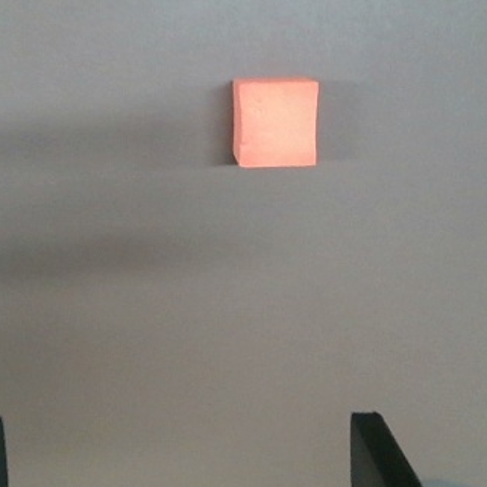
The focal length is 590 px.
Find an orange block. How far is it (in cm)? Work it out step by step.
Position in the image: (275, 120)
Edge pixels: (275, 78), (275, 167)
Span in the image = 167 − 78 = 89 px
True span ≈ 6.7 cm
Depth = focal length × true span / span in the image = 590 × 6.7 / 89 = 44.4 cm
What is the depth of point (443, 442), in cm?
57.6
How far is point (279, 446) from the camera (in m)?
0.572
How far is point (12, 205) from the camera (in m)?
0.497
